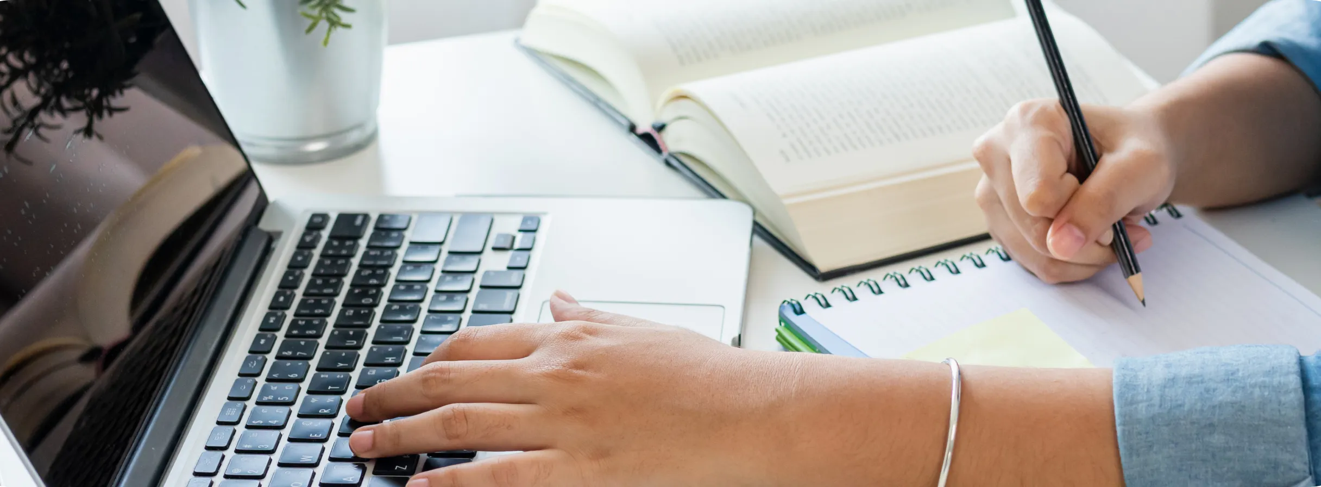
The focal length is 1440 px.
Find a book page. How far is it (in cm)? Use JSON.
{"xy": [898, 99], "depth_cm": 64.6}
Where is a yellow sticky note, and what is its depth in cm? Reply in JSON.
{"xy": [1005, 344], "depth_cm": 51.1}
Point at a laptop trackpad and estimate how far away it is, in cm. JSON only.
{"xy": [661, 314], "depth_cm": 54.1}
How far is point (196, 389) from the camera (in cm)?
49.3
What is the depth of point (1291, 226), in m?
0.591
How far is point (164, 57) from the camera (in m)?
0.558
